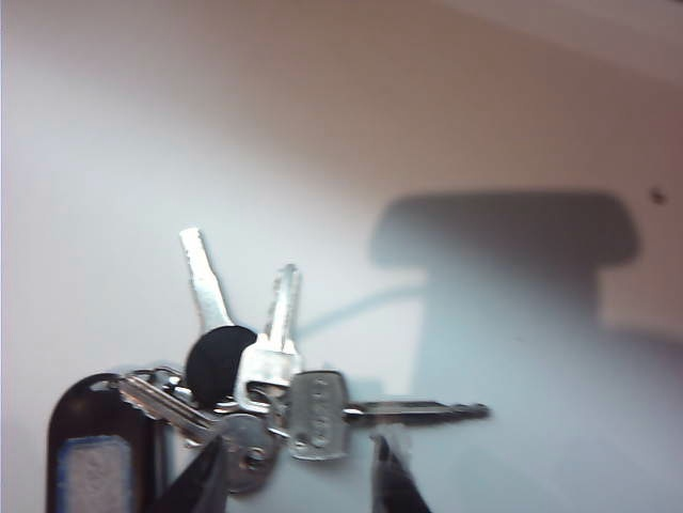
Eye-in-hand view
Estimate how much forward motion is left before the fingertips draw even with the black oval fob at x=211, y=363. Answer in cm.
5.7 centimetres.
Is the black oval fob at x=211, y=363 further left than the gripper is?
Yep.
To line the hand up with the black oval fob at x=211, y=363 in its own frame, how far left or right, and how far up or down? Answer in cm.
Left by 3.8 centimetres, then down by 3.5 centimetres.
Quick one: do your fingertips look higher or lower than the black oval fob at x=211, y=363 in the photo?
Lower.
